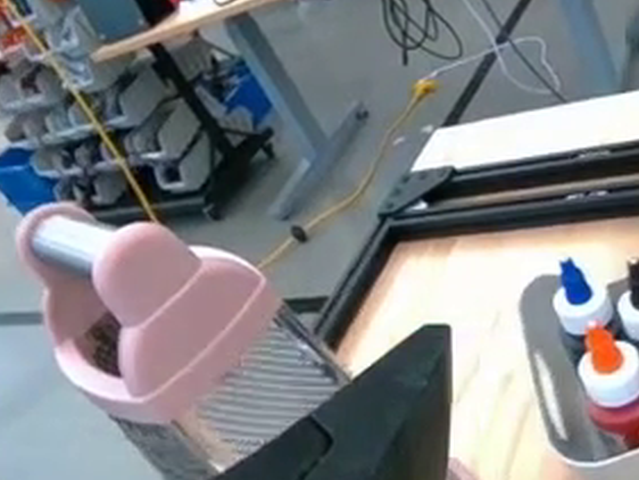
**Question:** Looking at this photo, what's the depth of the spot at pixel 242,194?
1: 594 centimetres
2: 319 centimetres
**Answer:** 2

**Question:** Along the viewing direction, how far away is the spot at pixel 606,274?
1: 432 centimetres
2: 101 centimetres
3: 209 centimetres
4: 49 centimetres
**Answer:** 4

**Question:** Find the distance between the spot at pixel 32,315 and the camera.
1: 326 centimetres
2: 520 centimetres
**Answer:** 1

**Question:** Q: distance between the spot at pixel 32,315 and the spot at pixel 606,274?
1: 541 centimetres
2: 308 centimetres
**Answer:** 2

